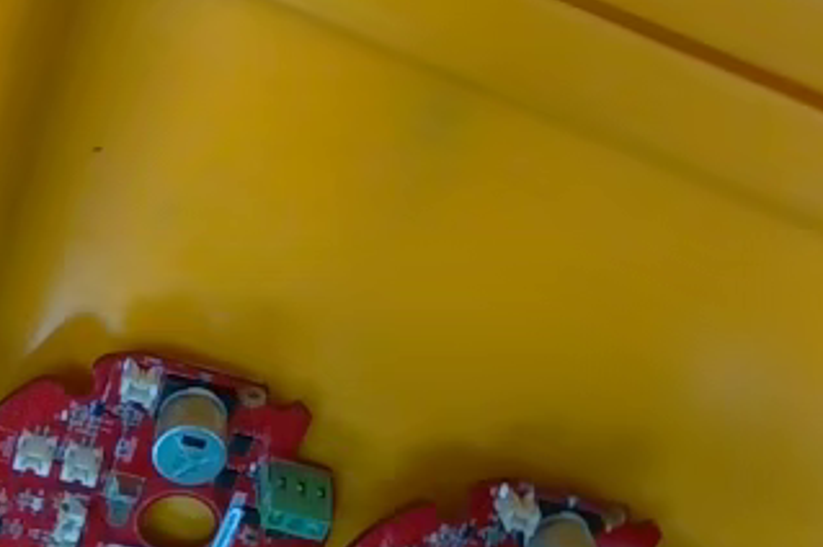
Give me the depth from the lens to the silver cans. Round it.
0.22 m.

